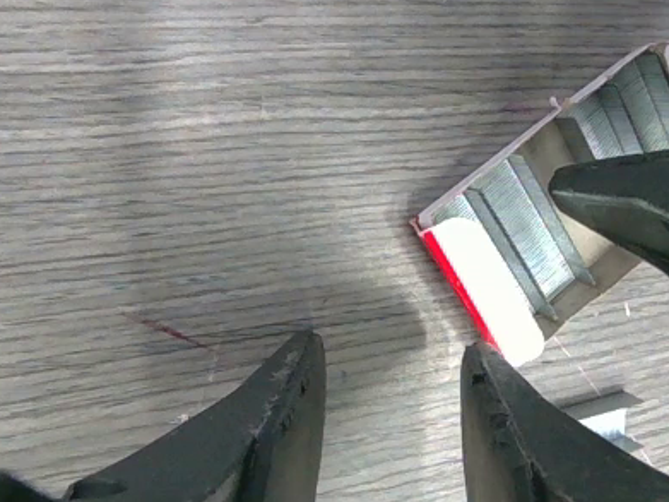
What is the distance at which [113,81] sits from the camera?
132 millimetres

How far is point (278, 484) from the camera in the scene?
3.64 inches

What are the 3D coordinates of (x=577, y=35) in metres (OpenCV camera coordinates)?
(0.054, -0.048, 0.160)

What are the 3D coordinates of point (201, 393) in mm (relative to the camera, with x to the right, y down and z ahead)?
(-25, 28, 146)

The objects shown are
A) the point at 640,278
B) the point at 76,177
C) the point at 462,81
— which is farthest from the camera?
the point at 640,278

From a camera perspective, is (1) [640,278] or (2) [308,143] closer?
(2) [308,143]

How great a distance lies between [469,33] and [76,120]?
7.8 cm

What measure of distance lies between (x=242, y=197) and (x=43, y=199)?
0.112 ft

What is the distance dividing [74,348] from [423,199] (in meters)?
0.073

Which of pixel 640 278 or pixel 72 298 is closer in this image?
pixel 72 298

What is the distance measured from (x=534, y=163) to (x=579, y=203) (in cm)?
2.3

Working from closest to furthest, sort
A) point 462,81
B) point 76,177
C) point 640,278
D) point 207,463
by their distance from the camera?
point 207,463
point 76,177
point 462,81
point 640,278

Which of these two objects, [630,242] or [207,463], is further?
[630,242]

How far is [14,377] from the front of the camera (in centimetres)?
13.4

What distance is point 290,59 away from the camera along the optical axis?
141 millimetres

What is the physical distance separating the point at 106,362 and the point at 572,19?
12.0cm

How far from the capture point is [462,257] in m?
0.152

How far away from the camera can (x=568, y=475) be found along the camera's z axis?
0.077 metres

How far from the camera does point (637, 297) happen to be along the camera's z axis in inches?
7.02

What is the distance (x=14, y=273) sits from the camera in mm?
132

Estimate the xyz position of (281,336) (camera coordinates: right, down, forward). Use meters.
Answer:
(-0.010, 0.017, 0.149)

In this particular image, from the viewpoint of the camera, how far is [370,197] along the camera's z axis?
151 millimetres
